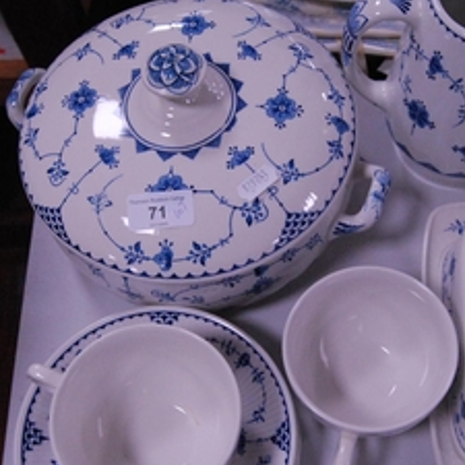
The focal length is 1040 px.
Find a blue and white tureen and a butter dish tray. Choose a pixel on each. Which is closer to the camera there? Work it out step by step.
Blue and white tureen: pixel (193, 151), depth ~ 59.9 cm
Butter dish tray: pixel (449, 416), depth ~ 65.9 cm
Depths: 59.9 < 65.9
Closer to the camera: blue and white tureen
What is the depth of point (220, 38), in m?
0.632
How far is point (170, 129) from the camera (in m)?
0.600
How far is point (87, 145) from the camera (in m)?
0.607
